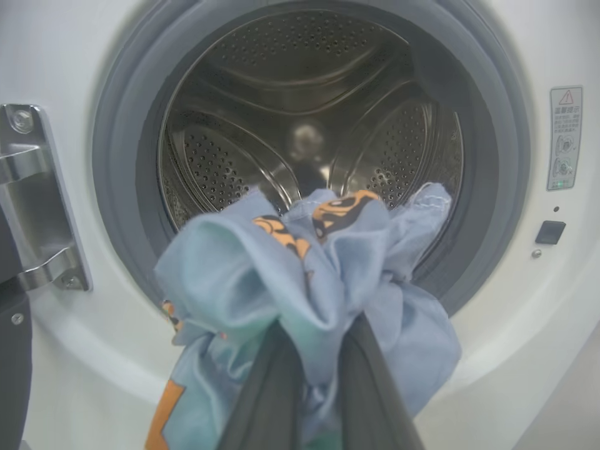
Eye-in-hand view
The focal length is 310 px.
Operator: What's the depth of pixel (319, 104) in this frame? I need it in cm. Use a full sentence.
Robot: Pixel (319, 104) sits 54.6 cm from the camera.
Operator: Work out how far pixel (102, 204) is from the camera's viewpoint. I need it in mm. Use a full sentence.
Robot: Pixel (102, 204) is at a depth of 248 mm.
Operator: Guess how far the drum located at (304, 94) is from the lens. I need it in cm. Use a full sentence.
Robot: In this image, the depth of the drum located at (304, 94) is roughly 53.9 cm.
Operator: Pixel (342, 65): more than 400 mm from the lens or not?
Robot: yes
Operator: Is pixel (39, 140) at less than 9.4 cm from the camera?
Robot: no
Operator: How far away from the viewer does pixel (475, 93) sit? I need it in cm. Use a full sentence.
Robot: Pixel (475, 93) appears at a camera distance of 21.9 cm.
